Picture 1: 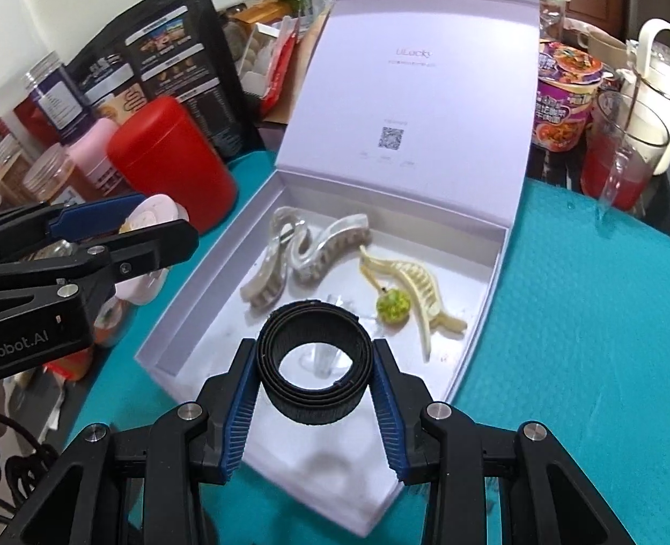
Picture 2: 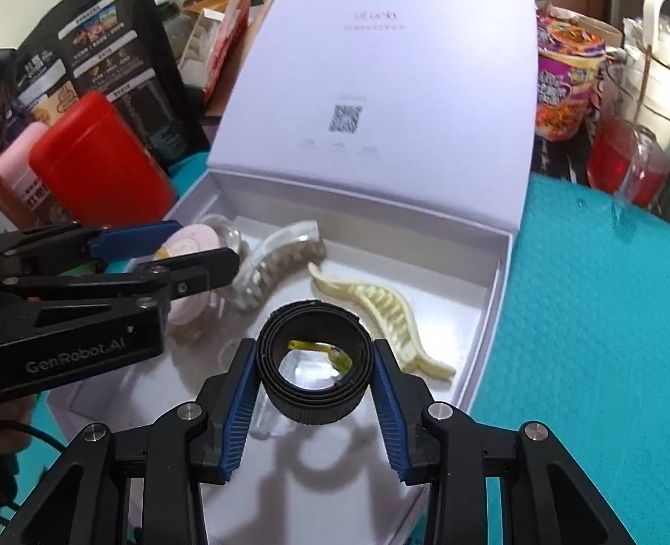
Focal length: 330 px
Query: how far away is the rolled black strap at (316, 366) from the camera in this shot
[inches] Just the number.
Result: 7.6
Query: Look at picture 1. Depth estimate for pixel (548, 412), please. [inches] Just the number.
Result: 7.5
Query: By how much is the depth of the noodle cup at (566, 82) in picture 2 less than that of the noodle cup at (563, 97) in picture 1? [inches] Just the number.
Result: 1.8
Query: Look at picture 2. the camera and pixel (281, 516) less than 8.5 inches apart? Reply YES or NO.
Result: YES
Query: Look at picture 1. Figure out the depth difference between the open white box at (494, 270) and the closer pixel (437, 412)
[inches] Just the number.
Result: 5.2
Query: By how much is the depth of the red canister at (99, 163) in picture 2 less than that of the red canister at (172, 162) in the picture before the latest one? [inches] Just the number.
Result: 2.9
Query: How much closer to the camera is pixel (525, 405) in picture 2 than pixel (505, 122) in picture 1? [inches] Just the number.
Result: 2.2
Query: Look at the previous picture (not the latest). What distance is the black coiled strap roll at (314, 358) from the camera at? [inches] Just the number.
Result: 10.2
